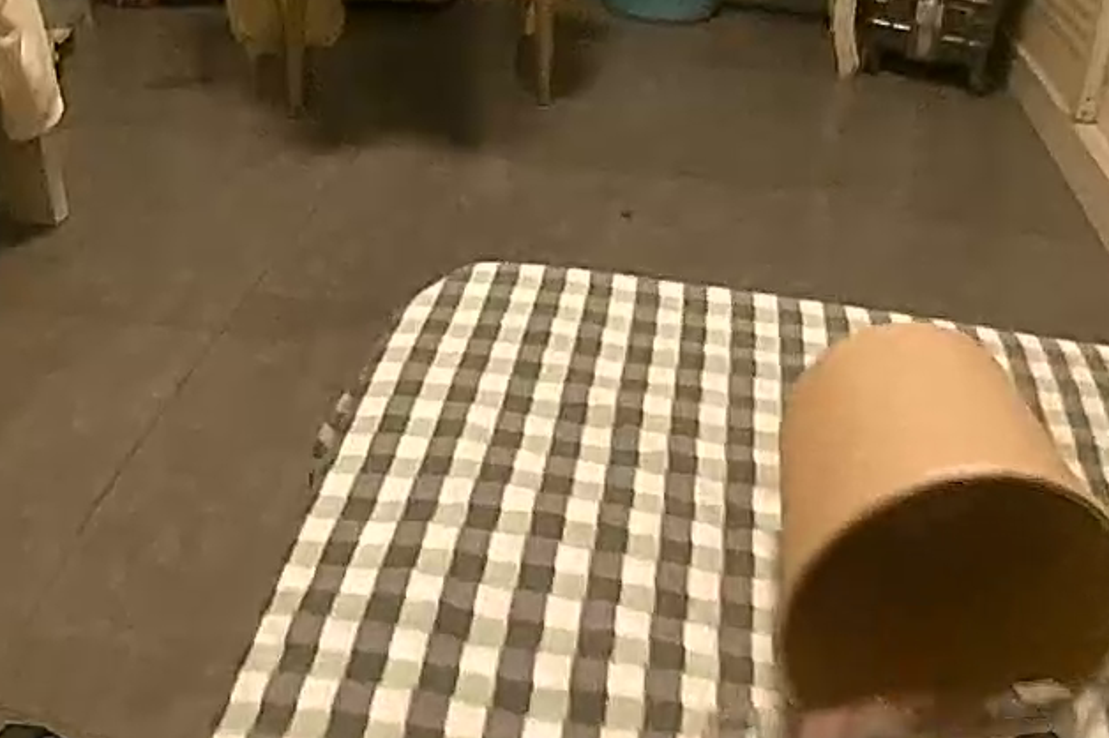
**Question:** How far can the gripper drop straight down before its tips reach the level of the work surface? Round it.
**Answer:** 11 centimeters

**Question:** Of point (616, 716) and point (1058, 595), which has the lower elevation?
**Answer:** Point (616, 716)

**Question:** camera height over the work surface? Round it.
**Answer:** 22 centimeters

